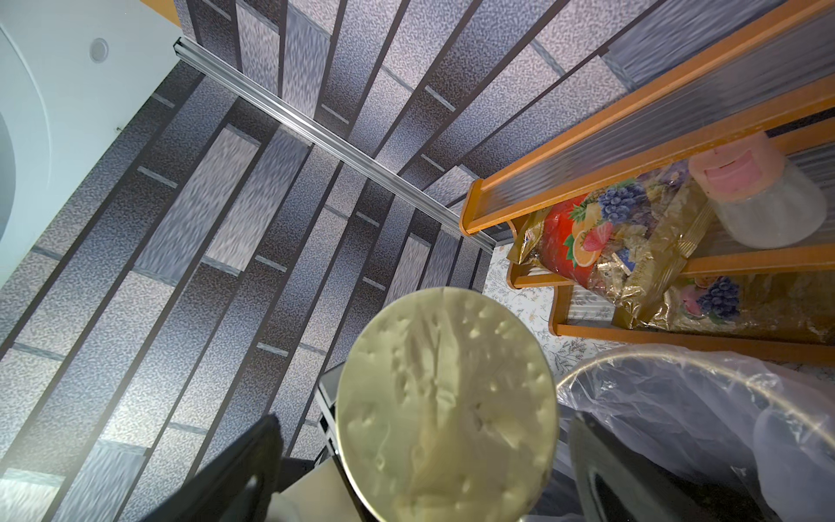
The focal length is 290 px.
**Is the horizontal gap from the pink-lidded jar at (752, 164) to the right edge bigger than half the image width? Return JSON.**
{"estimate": "no"}

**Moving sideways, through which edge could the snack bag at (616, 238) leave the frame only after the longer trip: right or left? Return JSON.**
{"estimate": "left"}

